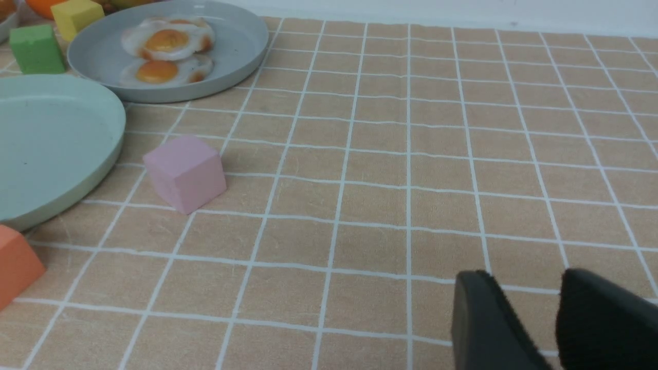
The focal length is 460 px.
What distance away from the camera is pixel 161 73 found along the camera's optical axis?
1.480 ft

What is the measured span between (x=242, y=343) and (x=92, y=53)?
373 millimetres

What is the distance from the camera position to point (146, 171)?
36.3 cm

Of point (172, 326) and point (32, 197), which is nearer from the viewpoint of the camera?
point (172, 326)

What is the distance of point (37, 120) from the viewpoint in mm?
402

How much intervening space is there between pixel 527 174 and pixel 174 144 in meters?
0.272

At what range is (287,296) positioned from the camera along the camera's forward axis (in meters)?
0.284

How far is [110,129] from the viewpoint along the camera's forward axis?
0.390 metres

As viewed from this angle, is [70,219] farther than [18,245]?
Yes

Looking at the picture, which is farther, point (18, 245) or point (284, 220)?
point (284, 220)

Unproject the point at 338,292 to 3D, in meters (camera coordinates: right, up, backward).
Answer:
(0.004, -0.063, -0.287)

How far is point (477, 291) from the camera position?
107 millimetres

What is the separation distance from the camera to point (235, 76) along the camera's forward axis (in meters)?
0.441

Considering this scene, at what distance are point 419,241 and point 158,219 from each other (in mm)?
182

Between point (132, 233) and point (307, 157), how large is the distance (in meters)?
0.144

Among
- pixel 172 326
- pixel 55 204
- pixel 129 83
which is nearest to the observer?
pixel 172 326

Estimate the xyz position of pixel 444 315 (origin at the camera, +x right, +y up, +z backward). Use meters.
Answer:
(0.067, -0.075, -0.278)

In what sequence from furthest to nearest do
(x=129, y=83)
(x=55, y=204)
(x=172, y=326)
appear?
1. (x=129, y=83)
2. (x=55, y=204)
3. (x=172, y=326)

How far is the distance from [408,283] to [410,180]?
9.9 cm

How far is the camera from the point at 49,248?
306mm

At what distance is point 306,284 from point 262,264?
0.105 ft

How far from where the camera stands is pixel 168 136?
0.398m

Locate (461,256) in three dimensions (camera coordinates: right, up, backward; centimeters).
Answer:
(8.6, -4.4, -31.1)
